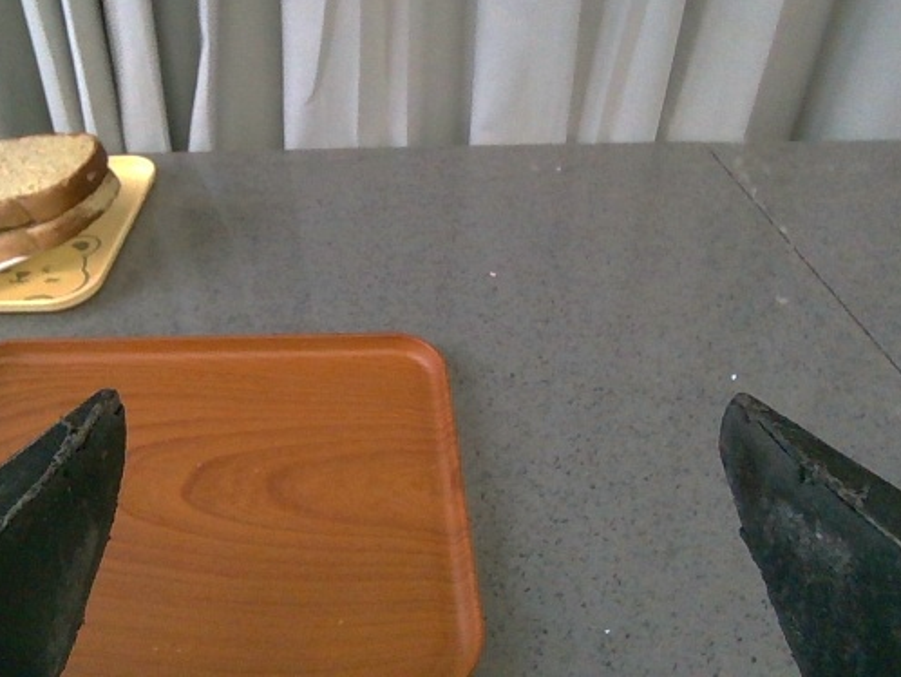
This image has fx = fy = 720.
- Aim at the wooden tray at (288, 536) image vertical direction: Down.
- end effector lateral offset to the wooden tray at (288, 536): 5 cm left.
- remaining end effector advance to the wooden tray at (288, 536): 16 cm.
